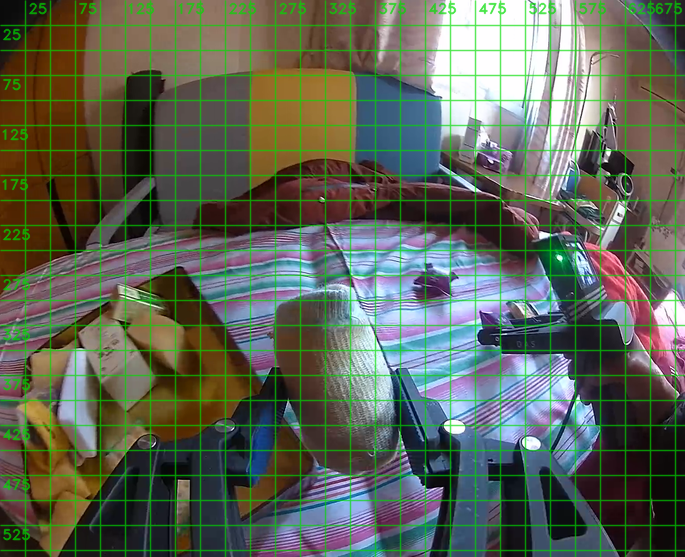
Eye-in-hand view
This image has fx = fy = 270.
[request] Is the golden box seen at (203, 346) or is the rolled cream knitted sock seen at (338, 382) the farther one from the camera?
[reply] The golden box
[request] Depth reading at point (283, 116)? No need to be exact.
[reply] About 82 centimetres
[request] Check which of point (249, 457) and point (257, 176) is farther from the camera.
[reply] Point (257, 176)
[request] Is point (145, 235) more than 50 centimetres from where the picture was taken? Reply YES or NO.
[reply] YES
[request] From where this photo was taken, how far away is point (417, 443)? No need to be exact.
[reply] About 7 centimetres
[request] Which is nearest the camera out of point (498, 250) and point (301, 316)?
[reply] Point (301, 316)
